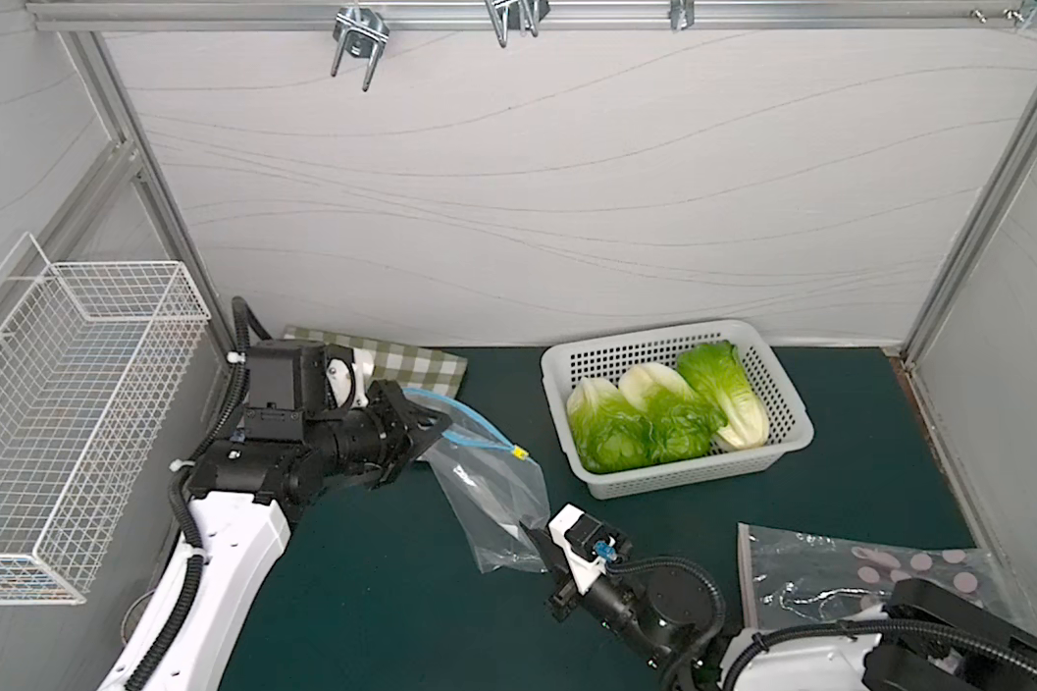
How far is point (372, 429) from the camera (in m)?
0.67
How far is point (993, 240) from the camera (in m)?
1.06
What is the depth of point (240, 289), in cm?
116.2
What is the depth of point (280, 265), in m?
1.12
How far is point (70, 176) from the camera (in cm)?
85.1
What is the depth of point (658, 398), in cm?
103.8
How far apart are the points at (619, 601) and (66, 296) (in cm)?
68.6
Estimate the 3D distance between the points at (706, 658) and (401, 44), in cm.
78.3
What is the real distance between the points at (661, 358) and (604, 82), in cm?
41.9
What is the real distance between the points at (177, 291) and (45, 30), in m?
0.34
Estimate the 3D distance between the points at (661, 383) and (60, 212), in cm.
80.0
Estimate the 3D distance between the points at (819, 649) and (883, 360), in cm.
82.6
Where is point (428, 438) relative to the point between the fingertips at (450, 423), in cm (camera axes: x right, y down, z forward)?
-1.4, 1.4, -6.2
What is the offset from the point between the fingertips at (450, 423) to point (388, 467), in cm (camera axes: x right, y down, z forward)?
-5.1, 4.3, -7.4
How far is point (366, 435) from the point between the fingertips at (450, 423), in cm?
12.5
